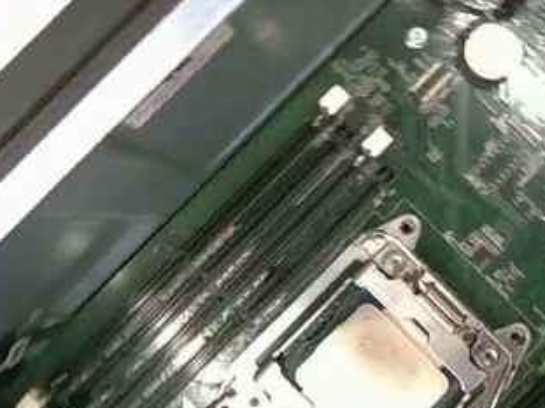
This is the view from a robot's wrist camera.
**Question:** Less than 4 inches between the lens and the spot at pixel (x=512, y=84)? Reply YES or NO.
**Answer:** NO

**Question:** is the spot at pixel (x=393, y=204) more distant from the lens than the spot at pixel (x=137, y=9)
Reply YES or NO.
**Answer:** YES

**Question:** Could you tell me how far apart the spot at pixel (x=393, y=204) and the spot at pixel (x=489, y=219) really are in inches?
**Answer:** 1.4 inches

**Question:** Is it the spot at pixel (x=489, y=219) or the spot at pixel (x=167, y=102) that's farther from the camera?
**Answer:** the spot at pixel (x=489, y=219)

